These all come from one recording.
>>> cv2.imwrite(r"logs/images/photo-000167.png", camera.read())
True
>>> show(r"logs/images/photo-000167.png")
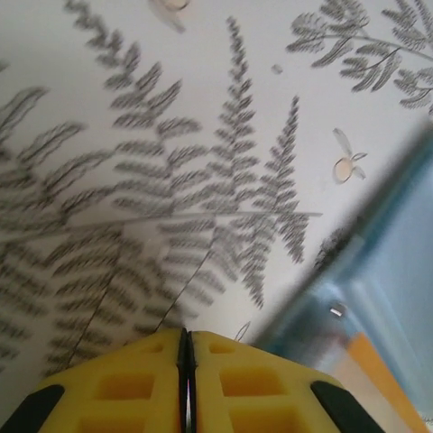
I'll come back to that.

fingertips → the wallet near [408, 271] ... 94 mm.
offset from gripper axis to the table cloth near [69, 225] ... Left by 25 mm, then up by 37 mm.
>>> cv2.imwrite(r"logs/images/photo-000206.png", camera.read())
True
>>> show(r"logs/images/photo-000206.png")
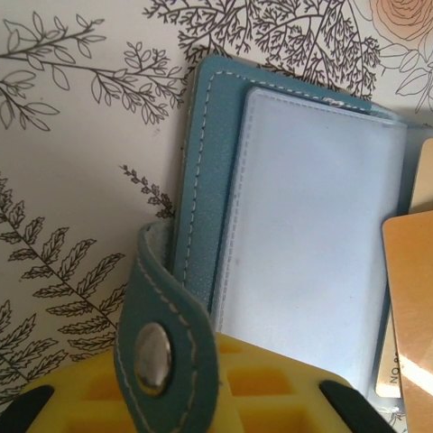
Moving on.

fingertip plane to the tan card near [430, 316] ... 15 mm.
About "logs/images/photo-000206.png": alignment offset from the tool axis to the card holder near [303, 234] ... Right by 32 mm, then up by 25 mm.
